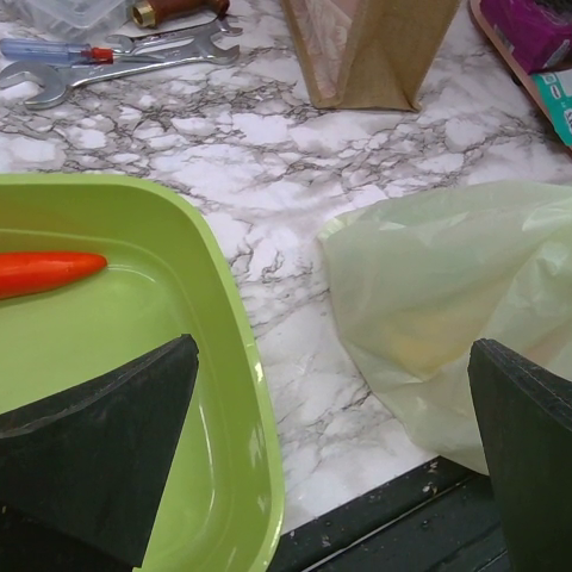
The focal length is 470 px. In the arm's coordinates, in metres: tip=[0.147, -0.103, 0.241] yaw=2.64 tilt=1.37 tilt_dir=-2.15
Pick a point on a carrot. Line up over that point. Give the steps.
Carrot: pixel (8, 274)
Going straight down, the gripper lands at: (246, 440)
Error right in the image: about -0.165 m
Error up in the image: about 0.102 m
Image right, in the arm's axes = (cos(yaw), sin(yaw)) = (cos(2.64), sin(2.64)) = (-0.877, 0.481)
Image up, in the arm's axes = (-sin(yaw), cos(yaw)) = (-0.481, -0.877)
Move = error right * image right + error up * image up = -0.165 * (-0.877, 0.481) + 0.102 * (-0.481, -0.877) = (0.096, -0.169) m
Target = tip + move = (0.147, -0.103) + (0.096, -0.169) = (0.243, -0.272) m
Distance to move = sqrt(0.096^2 + (-0.169)^2) = 0.194 m
Already lined up (within 0.02 m)? 0.194 >= 0.02, so no
